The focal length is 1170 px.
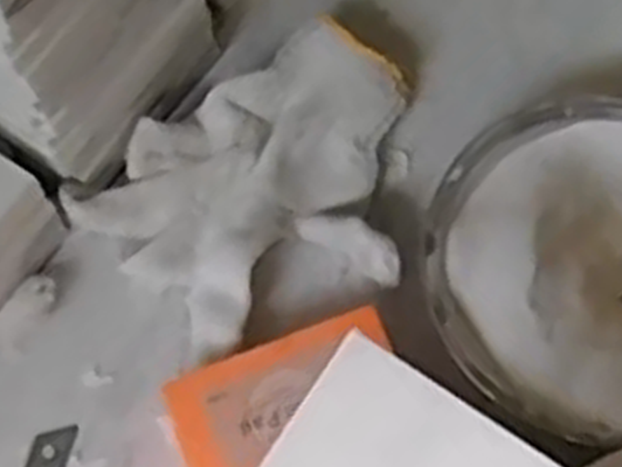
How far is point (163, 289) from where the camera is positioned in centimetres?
52.4

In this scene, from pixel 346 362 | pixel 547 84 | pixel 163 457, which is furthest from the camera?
pixel 547 84

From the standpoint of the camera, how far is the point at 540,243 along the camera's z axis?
0.484m

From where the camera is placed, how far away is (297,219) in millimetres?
528

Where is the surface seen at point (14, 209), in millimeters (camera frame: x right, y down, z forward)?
(-123, -10, 490)

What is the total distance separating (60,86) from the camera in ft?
1.501

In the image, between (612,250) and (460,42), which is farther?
(460,42)

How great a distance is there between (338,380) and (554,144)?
0.721 feet

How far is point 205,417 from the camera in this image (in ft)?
1.547

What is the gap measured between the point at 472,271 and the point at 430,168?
0.075 m

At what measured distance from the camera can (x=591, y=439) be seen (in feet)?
1.492

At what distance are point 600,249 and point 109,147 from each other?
220 millimetres

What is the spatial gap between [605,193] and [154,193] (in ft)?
0.653

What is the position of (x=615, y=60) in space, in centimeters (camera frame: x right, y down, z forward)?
(14.7, -8.3, 55.4)

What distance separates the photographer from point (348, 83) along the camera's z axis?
0.534m

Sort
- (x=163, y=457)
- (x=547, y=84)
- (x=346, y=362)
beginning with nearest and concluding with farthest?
(x=346, y=362) < (x=163, y=457) < (x=547, y=84)

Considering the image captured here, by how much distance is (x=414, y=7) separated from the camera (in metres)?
0.578

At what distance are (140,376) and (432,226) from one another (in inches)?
5.60

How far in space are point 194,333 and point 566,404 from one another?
0.162 meters

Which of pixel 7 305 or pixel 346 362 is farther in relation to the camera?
pixel 7 305

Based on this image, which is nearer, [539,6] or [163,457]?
[163,457]

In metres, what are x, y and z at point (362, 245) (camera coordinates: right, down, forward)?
(0.022, 0.005, 0.506)

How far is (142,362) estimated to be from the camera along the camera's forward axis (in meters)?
0.515
